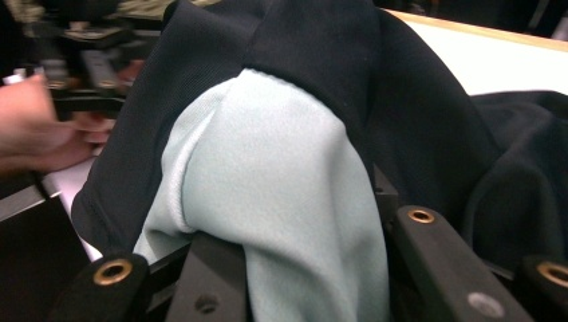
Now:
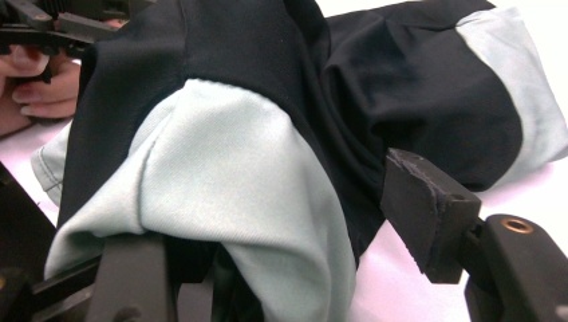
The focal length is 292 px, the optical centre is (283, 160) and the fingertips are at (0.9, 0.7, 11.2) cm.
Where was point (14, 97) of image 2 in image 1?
[85, 139]
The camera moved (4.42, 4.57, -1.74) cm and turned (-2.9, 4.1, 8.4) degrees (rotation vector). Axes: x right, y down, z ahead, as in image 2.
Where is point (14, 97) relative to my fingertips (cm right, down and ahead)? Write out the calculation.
In image 1: (85, 139)
Lens distortion: small
Without the rotation = (85, 139) rotated by (2.9, -4.1, -8.4) degrees = (50, 155)
Parallax in y = 155 - 97 = 58 px
Pixels from centre = 155 - 160 = -5 px
Depth = (focal length · move down - pixels from centre · move ahead) / parallax = (292 · 4.57 - (-5) · (-1.74)) / 58 = (1334.44 - 8.7) / 58 = 1325.74 / 58 = 22.9 cm
Right of the camera ≈ -21.3 cm
Down from the camera ≈ -5.0 cm
Offset = (right, down, depth) - fingertips = (-21.3, -5.0, 22.9) - (0.9, 0.7, 11.2) = (-22.2, -5.7, 11.7) cm
Would the fingertips close on that exact spot? no
